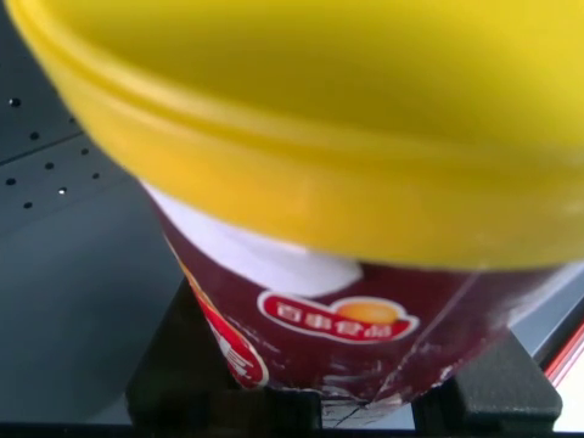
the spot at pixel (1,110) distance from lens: 8.6 inches
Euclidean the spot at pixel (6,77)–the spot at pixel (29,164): 2.2 inches
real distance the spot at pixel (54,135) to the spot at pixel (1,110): 1.3 inches
